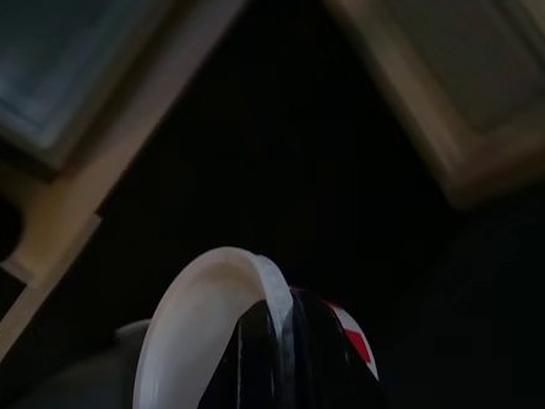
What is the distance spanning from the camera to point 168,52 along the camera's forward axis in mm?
649

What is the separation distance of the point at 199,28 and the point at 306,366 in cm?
63.9

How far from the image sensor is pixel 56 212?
2.029ft

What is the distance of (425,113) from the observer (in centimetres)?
56.5

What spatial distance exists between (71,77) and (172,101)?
0.453 ft

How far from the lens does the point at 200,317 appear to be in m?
0.138

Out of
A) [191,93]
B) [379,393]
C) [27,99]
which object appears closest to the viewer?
[379,393]

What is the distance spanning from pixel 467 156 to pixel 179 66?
37.1 centimetres

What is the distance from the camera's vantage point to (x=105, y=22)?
1.804ft

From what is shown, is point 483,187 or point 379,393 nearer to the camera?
point 379,393

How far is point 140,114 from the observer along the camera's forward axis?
2.087 feet

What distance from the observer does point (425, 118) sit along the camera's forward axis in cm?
56.5

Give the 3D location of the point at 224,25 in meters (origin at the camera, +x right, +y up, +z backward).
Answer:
(-0.065, 0.241, -0.663)

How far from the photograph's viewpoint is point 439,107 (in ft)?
1.822

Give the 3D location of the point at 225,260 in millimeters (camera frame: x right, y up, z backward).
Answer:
(-12, -14, -126)

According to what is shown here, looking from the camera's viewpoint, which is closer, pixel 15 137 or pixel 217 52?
pixel 15 137

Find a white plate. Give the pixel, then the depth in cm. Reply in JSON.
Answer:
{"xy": [183, 380], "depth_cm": 13.6}
